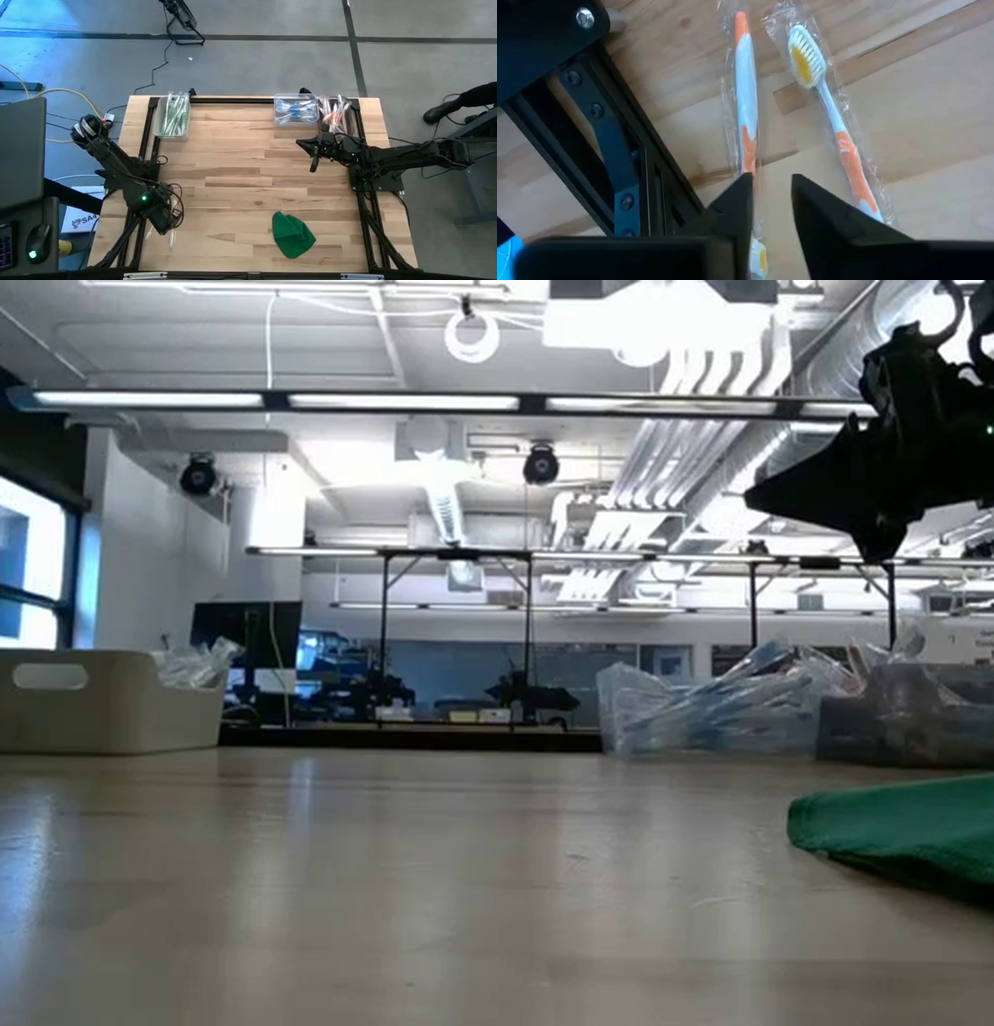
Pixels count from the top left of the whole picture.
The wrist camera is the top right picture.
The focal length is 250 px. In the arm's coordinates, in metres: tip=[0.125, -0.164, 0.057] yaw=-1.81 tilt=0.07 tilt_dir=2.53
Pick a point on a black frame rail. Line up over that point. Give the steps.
Black frame rail: pixel (613, 148)
Spot straight below the gripper: (765, 133)
Gap right in the picture: about -0.089 m
Gap up in the picture: about 0.001 m
Picture right, in the arm's axes = (cos(yaw), sin(yaw)) = (cos(-1.81), sin(-1.81)) = (-0.237, -0.972)
Picture up, in the arm's axes = (-sin(yaw), cos(yaw)) = (0.972, -0.237)
Move = gap right * picture right + gap up * picture up = -0.089 * (-0.237, -0.972) + 0.001 * (0.972, -0.237) = (0.022, 0.086) m
New position = tip + move = (0.125, -0.164) + (0.022, 0.086) = (0.147, -0.078) m
Distance to move = sqrt(0.022^2 + 0.086^2) = 0.089 m
Lined up before moving (within 0.02 m)? 0.089 >= 0.02, so no
